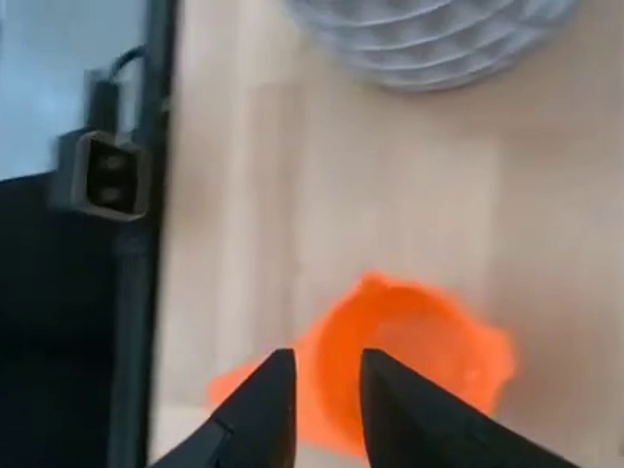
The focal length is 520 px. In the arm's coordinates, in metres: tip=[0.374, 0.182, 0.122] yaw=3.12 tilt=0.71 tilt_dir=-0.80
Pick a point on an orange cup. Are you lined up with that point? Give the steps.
Orange cup: at (397, 315)
Spot straight below the gripper: (465, 359)
Gap right in the image: about -0.026 m
Gap up in the image: about 0.018 m
Image right, in the arm's axes = (cos(yaw), sin(yaw)) = (cos(3.12), sin(3.12)) = (-1.000, 0.022)
Image up, in the arm's axes = (-sin(yaw), cos(yaw)) = (-0.022, -1.000)
Move = gap right * image right + gap up * image up = -0.026 * (-1.000, 0.022) + 0.018 * (-0.022, -1.000) = (0.026, -0.019) m
Target = tip + move = (0.374, 0.182) + (0.026, -0.019) = (0.400, 0.163) m
Distance to move = sqrt(0.026^2 + (-0.019)^2) = 0.032 m
Lined up (within 0.02 m)? 0.032 >= 0.02, so no
